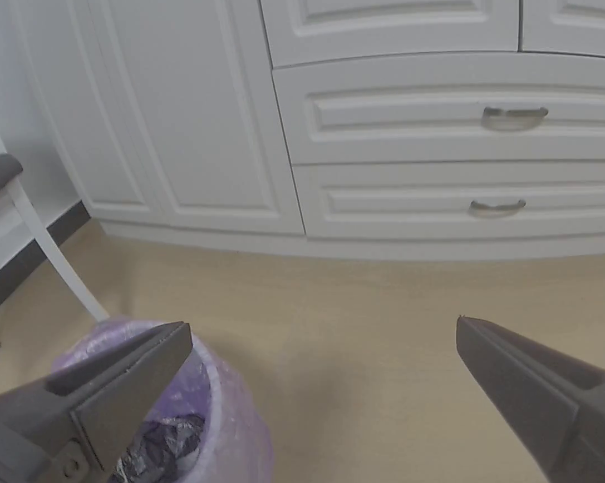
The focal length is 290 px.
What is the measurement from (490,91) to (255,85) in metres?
0.393

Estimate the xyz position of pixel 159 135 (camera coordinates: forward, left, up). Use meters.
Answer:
(0.579, 0.325, 0.226)

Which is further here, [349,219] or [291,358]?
[349,219]

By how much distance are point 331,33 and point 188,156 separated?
1.319ft

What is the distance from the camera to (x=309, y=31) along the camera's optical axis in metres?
0.366

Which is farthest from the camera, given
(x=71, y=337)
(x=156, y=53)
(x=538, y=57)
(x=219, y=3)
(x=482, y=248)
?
(x=71, y=337)

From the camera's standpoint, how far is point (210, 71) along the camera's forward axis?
1.479 ft

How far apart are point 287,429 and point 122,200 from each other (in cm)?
73.9

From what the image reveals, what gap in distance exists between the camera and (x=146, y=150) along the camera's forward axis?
0.619 meters

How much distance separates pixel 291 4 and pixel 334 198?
36.2cm

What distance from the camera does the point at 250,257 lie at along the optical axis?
76.3 cm

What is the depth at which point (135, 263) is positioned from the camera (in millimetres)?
820

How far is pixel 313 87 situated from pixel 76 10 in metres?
0.585

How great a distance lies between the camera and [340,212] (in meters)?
0.591

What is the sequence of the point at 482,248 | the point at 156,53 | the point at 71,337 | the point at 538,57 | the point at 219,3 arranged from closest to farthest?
the point at 538,57
the point at 219,3
the point at 156,53
the point at 482,248
the point at 71,337

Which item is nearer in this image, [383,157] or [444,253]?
[383,157]

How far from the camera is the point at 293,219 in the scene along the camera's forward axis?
639mm

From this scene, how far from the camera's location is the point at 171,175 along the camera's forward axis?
65.1 cm

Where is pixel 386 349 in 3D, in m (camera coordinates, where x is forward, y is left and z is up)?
(0.507, -0.148, -0.198)

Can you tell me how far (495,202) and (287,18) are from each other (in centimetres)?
49.4

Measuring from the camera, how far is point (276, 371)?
1.700 feet

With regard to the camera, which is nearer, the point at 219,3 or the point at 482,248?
the point at 219,3

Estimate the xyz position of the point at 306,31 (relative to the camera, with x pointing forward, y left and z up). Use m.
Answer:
(0.367, -0.004, 0.319)
